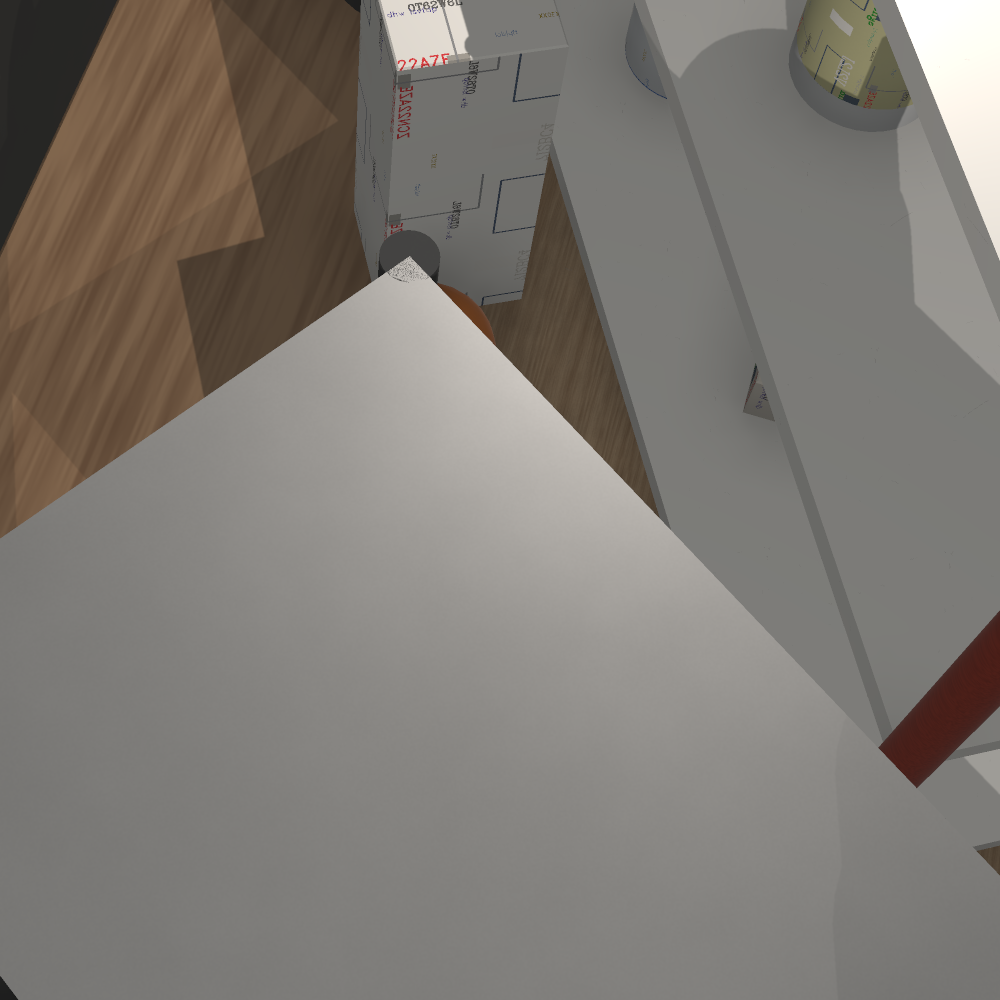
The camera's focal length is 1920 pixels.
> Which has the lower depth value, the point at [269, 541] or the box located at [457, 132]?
point at [269, 541]
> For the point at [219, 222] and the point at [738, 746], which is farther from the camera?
point at [219, 222]
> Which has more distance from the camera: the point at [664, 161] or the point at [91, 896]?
point at [664, 161]
